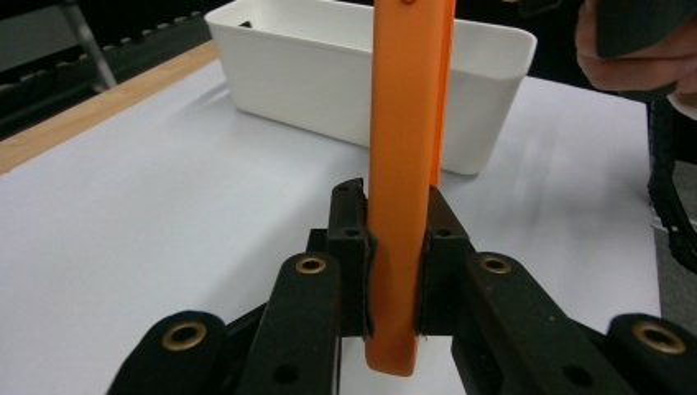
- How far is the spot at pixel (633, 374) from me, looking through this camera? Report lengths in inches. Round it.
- 2 in
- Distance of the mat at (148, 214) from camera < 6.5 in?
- No
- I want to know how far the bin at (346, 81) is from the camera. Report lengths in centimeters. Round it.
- 29 cm
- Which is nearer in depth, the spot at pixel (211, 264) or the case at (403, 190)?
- The case at (403, 190)
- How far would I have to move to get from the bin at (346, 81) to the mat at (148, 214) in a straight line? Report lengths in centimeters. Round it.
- 19 cm
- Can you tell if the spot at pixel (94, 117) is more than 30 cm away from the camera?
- Yes
